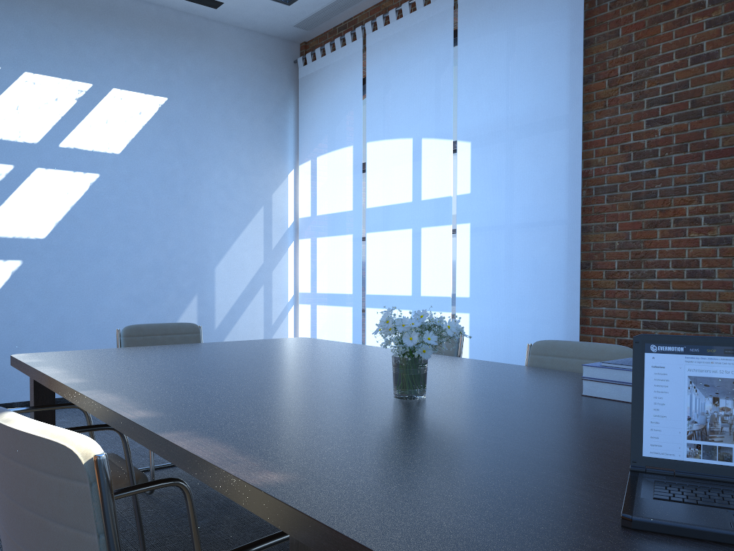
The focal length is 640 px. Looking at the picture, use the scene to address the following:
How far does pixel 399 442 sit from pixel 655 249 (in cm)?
325

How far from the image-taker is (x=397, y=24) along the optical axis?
19.7 feet

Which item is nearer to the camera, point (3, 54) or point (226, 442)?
point (226, 442)

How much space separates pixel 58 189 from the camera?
234 inches

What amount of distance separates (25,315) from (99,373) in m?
3.75

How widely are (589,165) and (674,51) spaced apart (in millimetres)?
870

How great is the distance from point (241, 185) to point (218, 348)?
12.5 ft

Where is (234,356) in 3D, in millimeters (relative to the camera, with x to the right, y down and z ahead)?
(-672, 285, 3228)

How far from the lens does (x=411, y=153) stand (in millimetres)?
5876

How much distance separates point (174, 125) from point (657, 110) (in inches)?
183

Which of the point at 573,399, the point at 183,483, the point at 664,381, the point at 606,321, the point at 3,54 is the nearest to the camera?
the point at 664,381

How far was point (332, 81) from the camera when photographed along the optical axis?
686 centimetres

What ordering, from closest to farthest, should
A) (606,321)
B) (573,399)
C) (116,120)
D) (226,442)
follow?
(226,442) → (573,399) → (606,321) → (116,120)

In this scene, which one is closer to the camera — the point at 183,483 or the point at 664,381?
the point at 664,381

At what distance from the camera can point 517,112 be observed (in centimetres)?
492

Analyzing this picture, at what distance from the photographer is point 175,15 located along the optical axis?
21.6ft

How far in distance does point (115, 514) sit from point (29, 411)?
6.47 ft

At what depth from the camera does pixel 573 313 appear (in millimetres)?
4551

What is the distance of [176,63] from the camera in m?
6.60

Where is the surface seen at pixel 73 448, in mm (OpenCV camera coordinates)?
(-506, 255, 1096)

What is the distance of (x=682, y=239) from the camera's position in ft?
13.1

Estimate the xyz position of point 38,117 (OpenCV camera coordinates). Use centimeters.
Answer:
(-301, -168, 581)

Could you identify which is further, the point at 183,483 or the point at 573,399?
the point at 573,399
